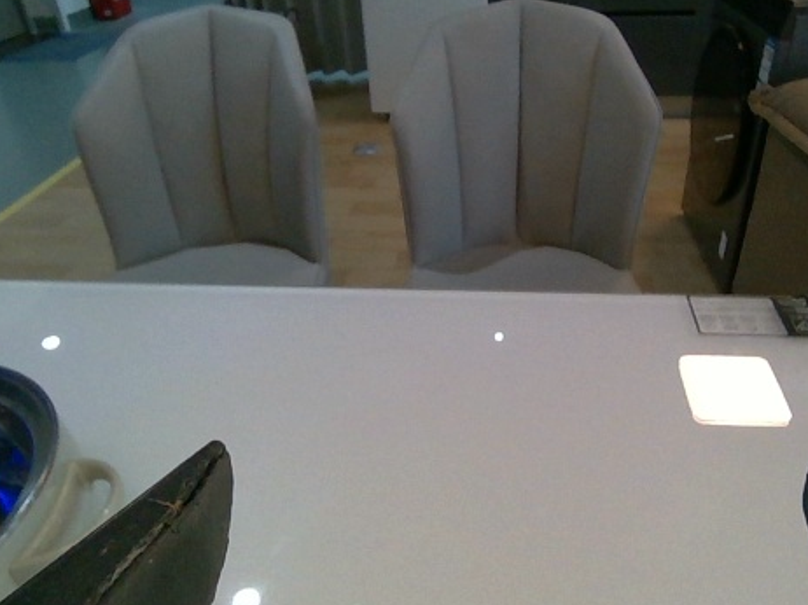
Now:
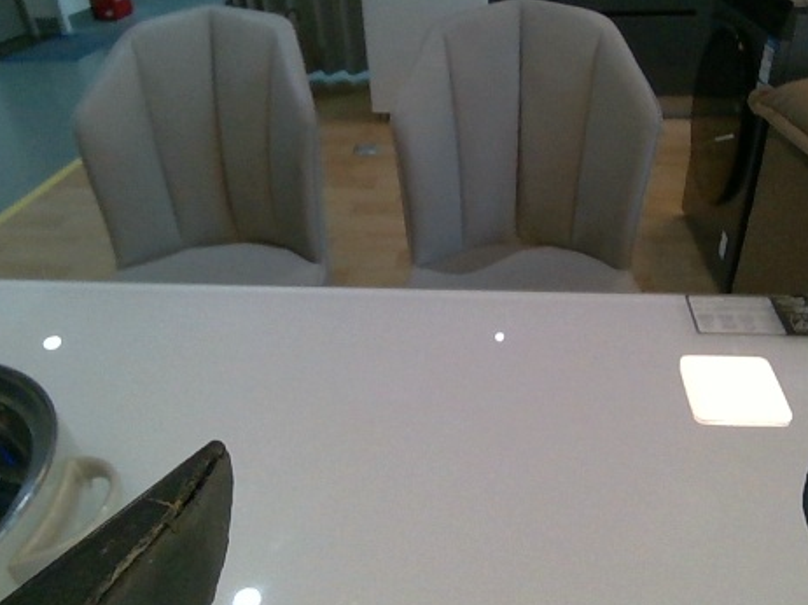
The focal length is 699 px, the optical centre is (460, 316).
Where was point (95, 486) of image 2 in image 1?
[96, 489]
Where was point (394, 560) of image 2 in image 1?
[395, 561]
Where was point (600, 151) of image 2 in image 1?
[600, 151]
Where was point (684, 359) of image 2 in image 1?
[684, 359]
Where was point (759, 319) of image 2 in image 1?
[761, 319]
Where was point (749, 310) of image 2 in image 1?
[750, 310]
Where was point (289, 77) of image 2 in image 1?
[288, 77]
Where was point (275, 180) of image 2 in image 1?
[275, 181]
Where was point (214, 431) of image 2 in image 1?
[214, 431]
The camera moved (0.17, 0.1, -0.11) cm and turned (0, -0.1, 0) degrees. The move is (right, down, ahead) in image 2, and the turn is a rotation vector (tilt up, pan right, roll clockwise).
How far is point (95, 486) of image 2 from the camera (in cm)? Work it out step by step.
In image 1: (96, 489)
Lens distortion: small
Corrected for the turn = (96, 489) rotated by (0, 0.1, 0) degrees = (98, 489)
Shift in x = 98 - 95 = 3 px, too small to triangulate
Depth by eye ≈ 40.0 cm
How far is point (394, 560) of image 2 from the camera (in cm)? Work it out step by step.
In image 1: (395, 561)
Lens distortion: small
Corrected for the turn = (395, 561) rotated by (0, 0.1, 0) degrees = (396, 561)
Shift in x = 396 - 394 = 2 px, too small to triangulate
Depth by eye ≈ 49.5 cm
